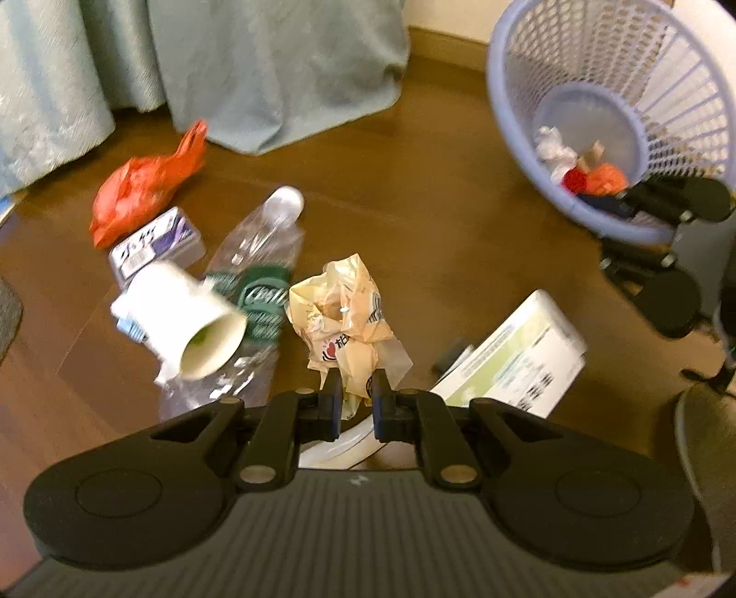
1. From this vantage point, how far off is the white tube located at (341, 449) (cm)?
19.1 centimeters
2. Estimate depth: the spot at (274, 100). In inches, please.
13.9 inches
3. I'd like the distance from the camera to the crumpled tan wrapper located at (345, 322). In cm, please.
14.1 centimeters
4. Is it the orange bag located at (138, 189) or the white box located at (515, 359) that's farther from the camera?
the orange bag
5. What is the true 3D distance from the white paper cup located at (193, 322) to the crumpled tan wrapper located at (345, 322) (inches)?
3.2 inches
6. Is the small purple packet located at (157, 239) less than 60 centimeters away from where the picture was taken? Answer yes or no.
yes
